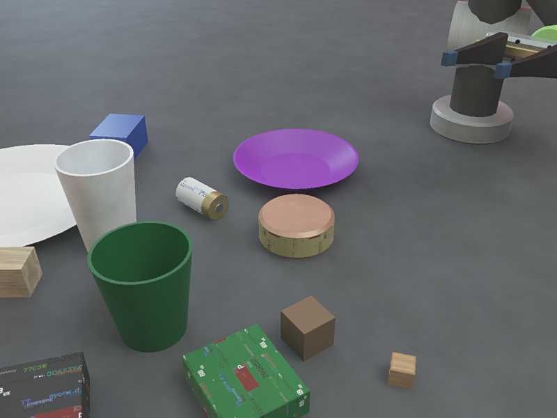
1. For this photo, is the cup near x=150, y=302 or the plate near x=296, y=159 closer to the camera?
The cup
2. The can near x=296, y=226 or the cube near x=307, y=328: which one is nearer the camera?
The cube
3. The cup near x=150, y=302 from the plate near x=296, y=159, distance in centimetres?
38.8 cm
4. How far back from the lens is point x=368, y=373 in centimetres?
48.0 cm
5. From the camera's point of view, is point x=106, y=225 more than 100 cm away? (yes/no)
No
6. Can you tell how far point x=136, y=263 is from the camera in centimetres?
52.3 cm
